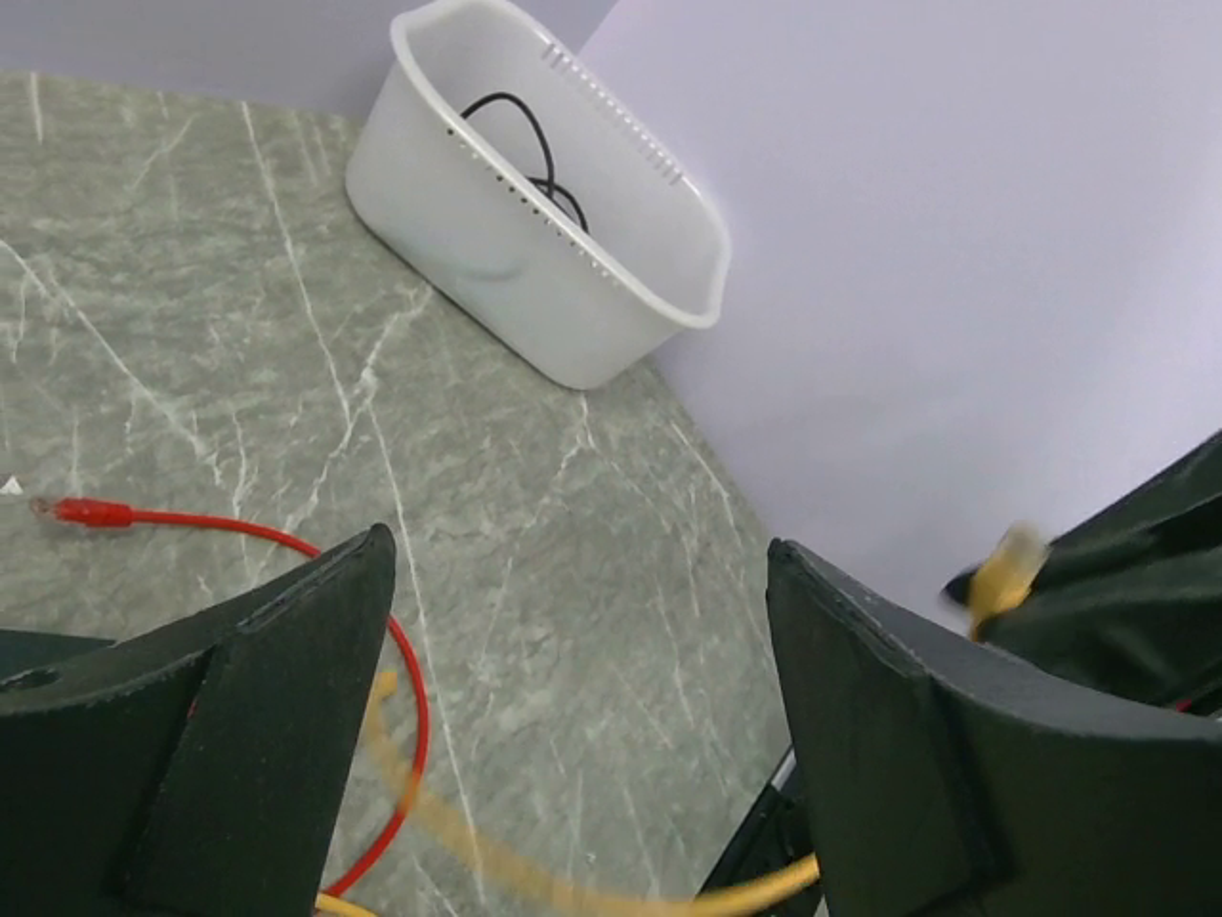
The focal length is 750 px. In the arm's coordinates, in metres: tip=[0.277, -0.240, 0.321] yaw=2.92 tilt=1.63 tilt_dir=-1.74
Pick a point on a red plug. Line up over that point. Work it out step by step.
Red plug: at (96, 514)
Where the gripper would land: (152, 878)
Gap right in the picture ≈ -0.093 m
Gap up in the picture ≈ 0.146 m
Picture right, in the arm's axes = (cos(yaw), sin(yaw)) = (cos(2.92), sin(2.92)) = (-0.976, 0.220)
Picture up, in the arm's axes = (-sin(yaw), cos(yaw)) = (-0.220, -0.976)
Move = gap right · picture right + gap up · picture up = -0.093 · (-0.976, 0.220) + 0.146 · (-0.220, -0.976) = (0.059, -0.163) m
Goal = tip + move = (0.277, -0.240) + (0.059, -0.163) = (0.336, -0.403) m
Distance to move = √(0.059² + (-0.163)²) = 0.173 m
Lined up to begin with (within 0.02 m)? 0.173 ≥ 0.02, so no
